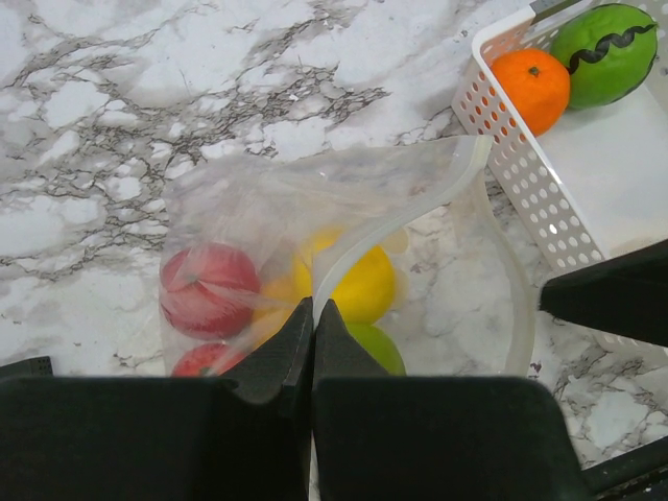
Is the tray at pixel x=522, y=177 more than 0.7 metres from where the picture was taken? (Y/N) N
depth of the bag at pixel x=240, y=198 Somewhere near 0.366 metres.
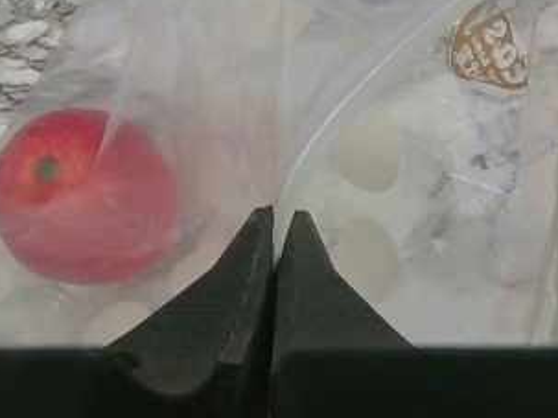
Is the spot at pixel x=380, y=120 more than 0.2 metres from where the picture was taken? (Y/N) Y
depth of the spot at pixel x=555, y=196 Somewhere near 0.349 metres.
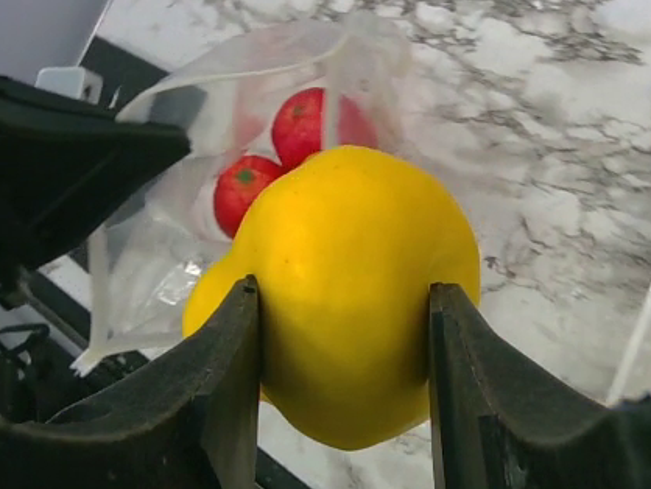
Is the spot at pixel x=3, y=126 more than 0.12 metres from where the picture was taken? (Y/N) Y
depth of the yellow fruit at pixel x=351, y=228 Somewhere near 0.135 metres.
